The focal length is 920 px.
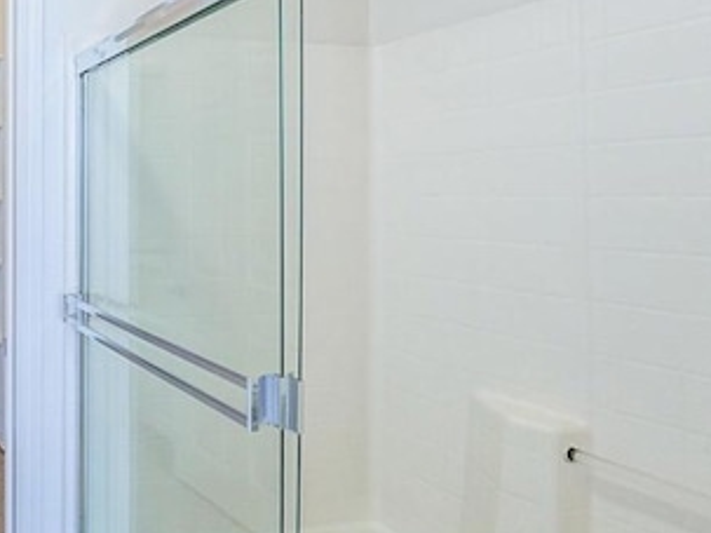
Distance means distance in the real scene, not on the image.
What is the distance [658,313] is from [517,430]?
18.1 inches

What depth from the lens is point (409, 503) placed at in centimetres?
263

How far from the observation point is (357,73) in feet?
9.18

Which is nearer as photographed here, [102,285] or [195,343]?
[195,343]

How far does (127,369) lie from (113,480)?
314 mm

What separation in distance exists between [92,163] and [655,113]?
4.39 ft

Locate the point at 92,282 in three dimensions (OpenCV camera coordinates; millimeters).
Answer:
(-676, 42, 2313)

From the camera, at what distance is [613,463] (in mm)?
1960

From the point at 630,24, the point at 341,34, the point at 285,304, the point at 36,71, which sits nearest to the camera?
the point at 285,304

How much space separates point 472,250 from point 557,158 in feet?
1.24

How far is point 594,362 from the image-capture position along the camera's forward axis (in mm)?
2028

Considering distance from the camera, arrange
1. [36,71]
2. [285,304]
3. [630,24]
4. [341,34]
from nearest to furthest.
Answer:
[285,304] < [630,24] < [36,71] < [341,34]

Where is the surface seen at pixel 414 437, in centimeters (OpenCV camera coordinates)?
(16, 48, 263)

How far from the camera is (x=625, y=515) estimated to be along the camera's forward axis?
1.92 m

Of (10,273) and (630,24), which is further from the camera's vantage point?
(10,273)

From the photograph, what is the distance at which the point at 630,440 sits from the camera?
6.34 ft

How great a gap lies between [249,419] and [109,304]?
0.78 meters

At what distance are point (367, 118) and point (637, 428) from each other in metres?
1.28

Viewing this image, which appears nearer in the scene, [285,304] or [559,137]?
[285,304]

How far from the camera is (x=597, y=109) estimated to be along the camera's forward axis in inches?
80.6

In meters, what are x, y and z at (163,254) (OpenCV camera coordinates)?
(-0.43, -0.03, 2.03)

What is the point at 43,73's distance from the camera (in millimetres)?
2317

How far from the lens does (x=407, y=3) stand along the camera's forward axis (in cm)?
267
